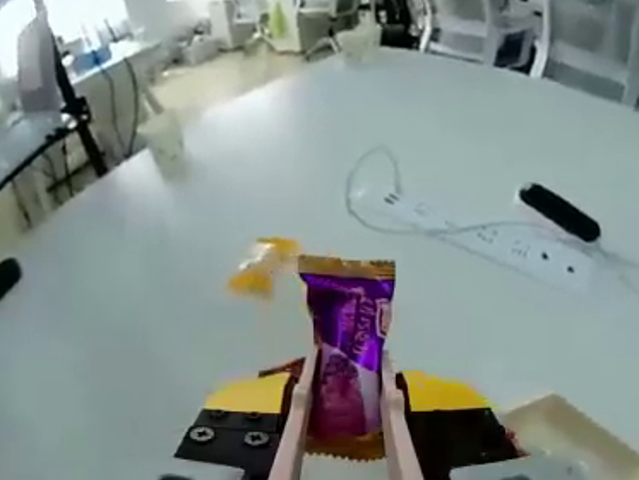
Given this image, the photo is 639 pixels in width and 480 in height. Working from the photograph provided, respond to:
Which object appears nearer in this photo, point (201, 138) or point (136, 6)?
point (201, 138)

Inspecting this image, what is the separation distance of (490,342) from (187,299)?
1.022ft

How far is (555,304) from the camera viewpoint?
0.305m

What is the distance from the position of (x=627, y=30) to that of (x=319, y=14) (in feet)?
9.729

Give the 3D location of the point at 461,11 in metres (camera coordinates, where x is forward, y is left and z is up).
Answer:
(1.490, -0.716, 1.160)

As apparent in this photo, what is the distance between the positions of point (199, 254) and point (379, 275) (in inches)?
13.10

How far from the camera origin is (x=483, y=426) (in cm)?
7.4

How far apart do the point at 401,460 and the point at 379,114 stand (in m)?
0.642

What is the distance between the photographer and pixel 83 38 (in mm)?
1880

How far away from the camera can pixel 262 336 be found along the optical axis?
338 millimetres

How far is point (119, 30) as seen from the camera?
3.230 m

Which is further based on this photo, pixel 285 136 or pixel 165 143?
pixel 285 136

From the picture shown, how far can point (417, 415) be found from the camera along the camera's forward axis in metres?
0.084

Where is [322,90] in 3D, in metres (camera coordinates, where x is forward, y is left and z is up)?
(0.753, -0.005, 0.328)

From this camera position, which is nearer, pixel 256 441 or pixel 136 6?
pixel 256 441

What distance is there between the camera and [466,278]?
13.81 inches

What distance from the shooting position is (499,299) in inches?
12.79

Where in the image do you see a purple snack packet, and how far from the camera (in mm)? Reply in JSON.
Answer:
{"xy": [345, 355], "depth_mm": 128}
